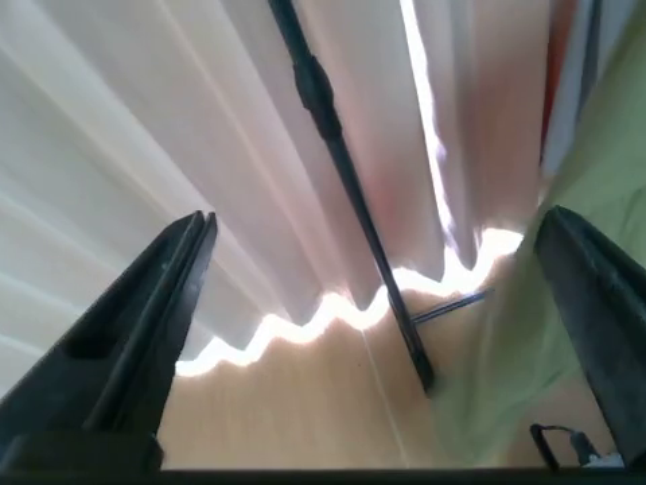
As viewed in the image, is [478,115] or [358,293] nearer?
[478,115]

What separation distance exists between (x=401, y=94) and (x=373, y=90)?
0.142 feet

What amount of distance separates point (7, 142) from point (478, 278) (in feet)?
3.324

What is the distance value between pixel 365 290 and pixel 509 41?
0.649m

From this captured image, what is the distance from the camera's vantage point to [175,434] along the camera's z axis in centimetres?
121.0

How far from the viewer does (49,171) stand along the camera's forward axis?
2.051 feet

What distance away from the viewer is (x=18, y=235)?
0.687m

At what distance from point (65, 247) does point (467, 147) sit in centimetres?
70.5

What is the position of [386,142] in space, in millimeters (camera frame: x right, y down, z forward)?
(104, -163, 711)

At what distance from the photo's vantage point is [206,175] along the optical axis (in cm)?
69.9

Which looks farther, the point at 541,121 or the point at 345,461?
the point at 345,461

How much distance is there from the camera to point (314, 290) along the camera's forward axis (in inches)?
43.23

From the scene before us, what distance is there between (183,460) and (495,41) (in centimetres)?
119.2

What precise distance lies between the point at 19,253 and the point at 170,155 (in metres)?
0.313

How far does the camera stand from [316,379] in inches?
45.88

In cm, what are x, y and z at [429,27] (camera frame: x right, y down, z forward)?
(14.1, -28.4, 57.4)

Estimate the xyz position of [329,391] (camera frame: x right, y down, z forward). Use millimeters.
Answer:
(16, 386, 1141)

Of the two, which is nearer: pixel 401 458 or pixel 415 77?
pixel 415 77

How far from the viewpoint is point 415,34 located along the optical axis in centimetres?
57.5

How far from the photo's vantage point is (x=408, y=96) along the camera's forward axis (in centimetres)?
64.1

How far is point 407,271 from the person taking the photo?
3.440ft
